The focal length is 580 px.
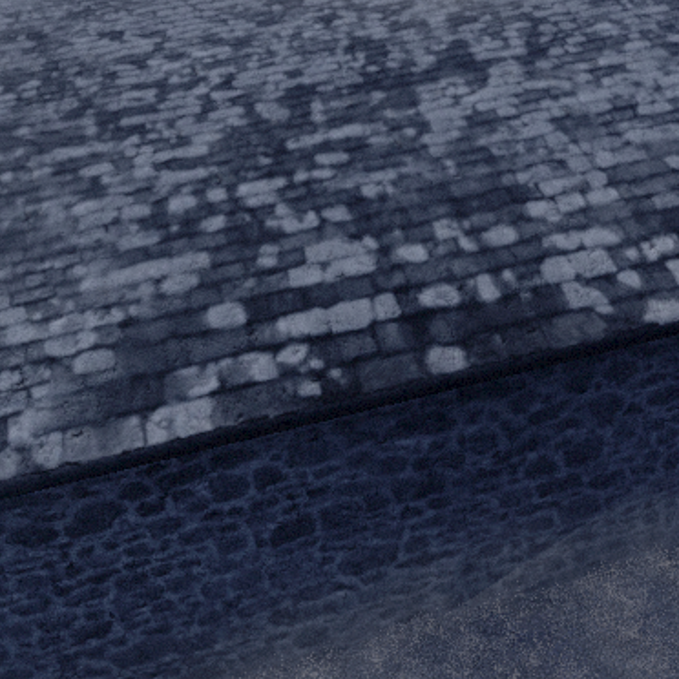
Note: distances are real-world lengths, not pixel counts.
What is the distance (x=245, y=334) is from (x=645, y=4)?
6.84m

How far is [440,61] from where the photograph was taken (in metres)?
7.19

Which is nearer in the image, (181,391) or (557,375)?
(181,391)

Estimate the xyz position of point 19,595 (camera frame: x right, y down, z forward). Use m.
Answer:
(-2.68, 2.16, 4.84)

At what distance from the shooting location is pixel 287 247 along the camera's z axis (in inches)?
221

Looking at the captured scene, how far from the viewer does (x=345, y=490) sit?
5.11 m

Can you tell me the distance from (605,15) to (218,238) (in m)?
5.77

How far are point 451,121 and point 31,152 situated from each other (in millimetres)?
4538

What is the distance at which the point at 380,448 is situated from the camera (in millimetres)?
5070

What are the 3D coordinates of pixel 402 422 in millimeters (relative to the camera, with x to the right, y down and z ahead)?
(559, 742, 5051)

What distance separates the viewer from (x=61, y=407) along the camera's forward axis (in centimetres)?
476

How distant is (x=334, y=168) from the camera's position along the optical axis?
6.20 meters

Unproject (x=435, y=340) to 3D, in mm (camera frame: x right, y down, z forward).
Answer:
(830, 24, 4999)

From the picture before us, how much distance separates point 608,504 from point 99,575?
4.80m

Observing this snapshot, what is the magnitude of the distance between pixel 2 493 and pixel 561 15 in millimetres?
8143

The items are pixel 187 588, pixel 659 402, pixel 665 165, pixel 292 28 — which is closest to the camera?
pixel 187 588

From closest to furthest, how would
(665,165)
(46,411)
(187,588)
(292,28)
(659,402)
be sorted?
(46,411) < (187,588) < (659,402) < (665,165) < (292,28)

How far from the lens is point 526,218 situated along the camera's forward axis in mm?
5739

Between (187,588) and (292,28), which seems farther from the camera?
(292,28)

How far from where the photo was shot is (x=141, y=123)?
679 cm

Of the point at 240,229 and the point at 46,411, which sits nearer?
the point at 46,411

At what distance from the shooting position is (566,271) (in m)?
5.38

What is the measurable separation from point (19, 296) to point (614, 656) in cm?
617
